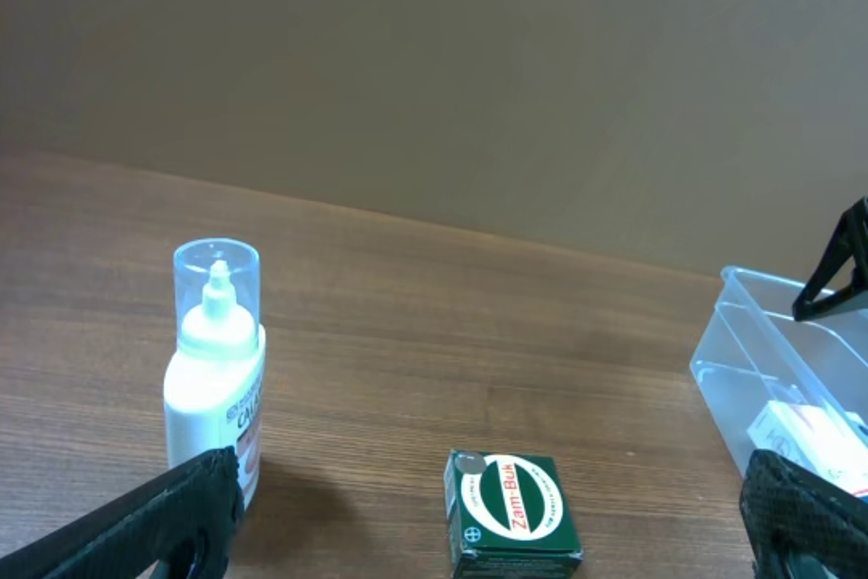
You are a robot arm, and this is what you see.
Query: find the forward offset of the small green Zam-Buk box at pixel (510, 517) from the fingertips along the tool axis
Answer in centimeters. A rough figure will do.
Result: About 11 cm.
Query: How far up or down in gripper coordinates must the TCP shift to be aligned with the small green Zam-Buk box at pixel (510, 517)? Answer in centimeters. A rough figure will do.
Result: Down: 14 cm.
